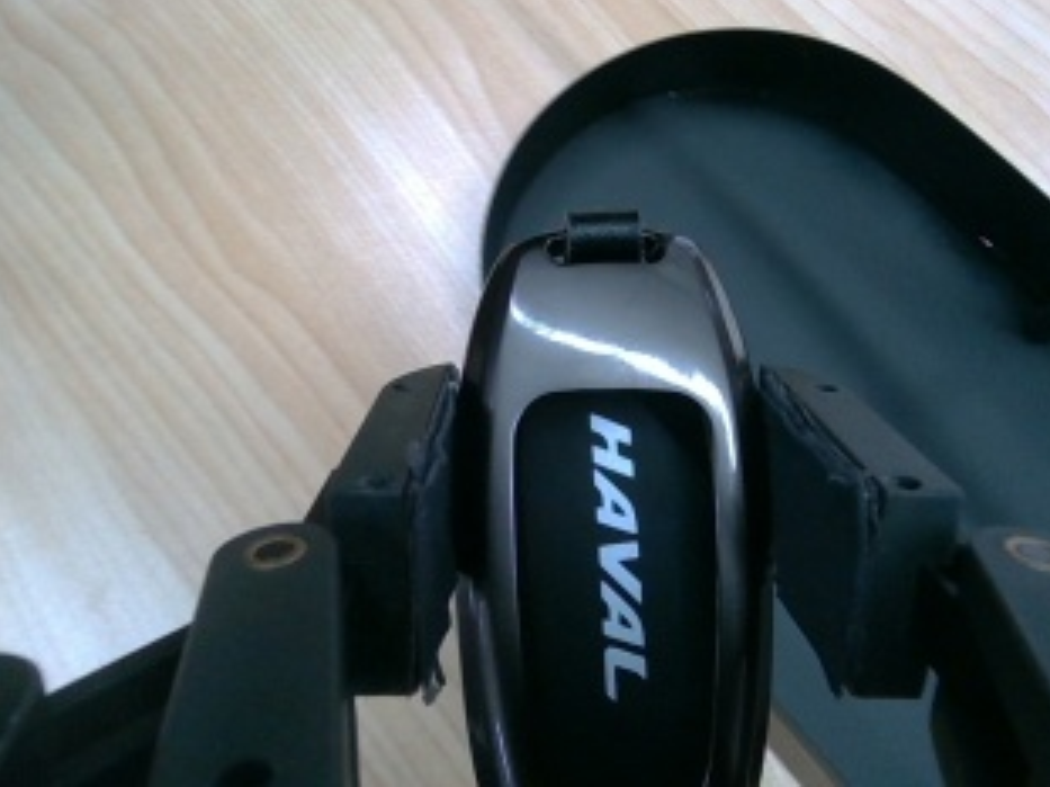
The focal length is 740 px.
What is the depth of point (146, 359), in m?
0.24
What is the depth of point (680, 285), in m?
0.10
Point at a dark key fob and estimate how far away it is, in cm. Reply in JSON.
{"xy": [612, 596], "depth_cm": 8.5}
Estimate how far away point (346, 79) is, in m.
0.26
